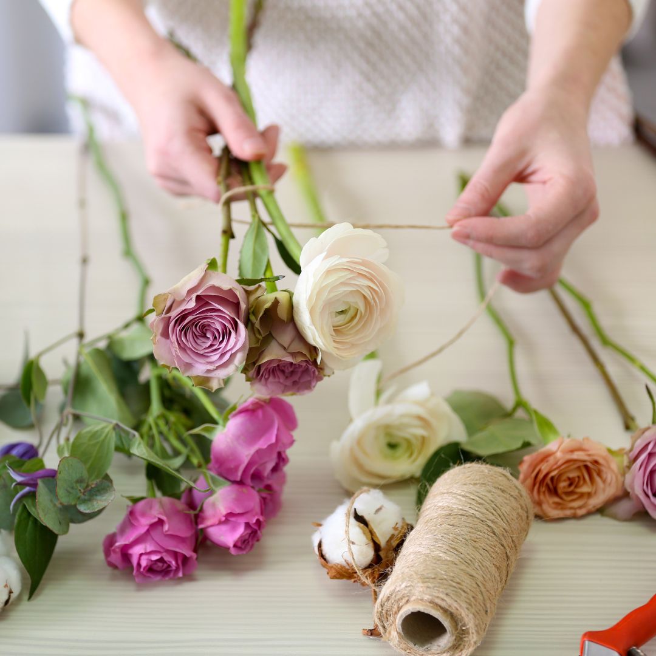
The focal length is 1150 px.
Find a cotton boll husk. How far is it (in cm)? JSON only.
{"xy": [339, 540], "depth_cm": 65.3}
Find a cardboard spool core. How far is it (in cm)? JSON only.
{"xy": [424, 628], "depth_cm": 61.7}
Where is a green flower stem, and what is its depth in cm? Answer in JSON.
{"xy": [119, 206], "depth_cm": 103.6}
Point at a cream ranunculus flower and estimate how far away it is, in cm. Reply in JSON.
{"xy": [346, 294], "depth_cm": 61.4}
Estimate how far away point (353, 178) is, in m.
1.13
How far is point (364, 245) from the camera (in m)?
0.62
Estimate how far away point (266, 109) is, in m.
1.20
